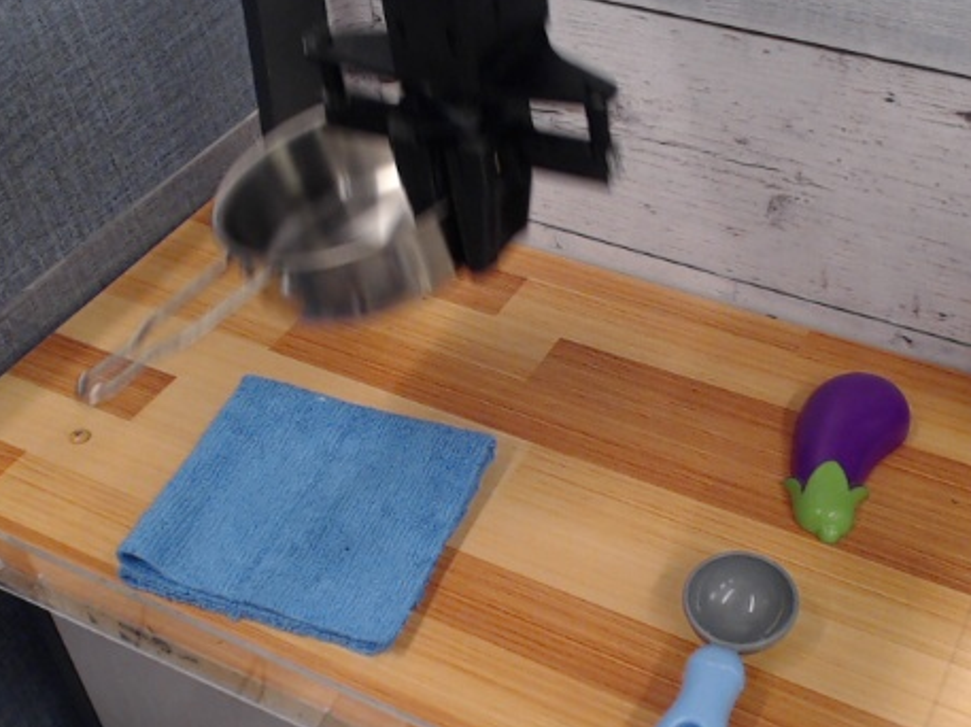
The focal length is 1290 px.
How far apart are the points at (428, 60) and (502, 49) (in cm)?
2.3
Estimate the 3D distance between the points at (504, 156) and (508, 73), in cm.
2.4
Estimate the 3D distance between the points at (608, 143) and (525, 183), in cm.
4.3
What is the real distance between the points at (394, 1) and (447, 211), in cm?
7.4
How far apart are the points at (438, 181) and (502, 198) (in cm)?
2.7
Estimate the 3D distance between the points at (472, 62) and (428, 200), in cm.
5.3
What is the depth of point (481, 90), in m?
0.37
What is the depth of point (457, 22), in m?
0.35
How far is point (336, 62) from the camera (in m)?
0.39
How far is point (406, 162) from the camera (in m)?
0.40
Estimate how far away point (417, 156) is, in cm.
39.3
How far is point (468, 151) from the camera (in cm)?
38.1
